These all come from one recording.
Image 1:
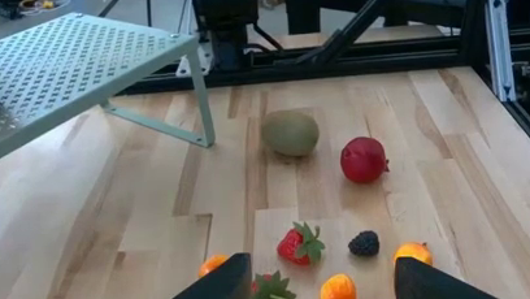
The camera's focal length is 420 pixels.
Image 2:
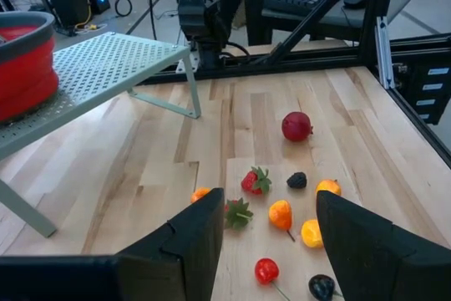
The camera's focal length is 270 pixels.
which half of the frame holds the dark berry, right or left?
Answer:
right
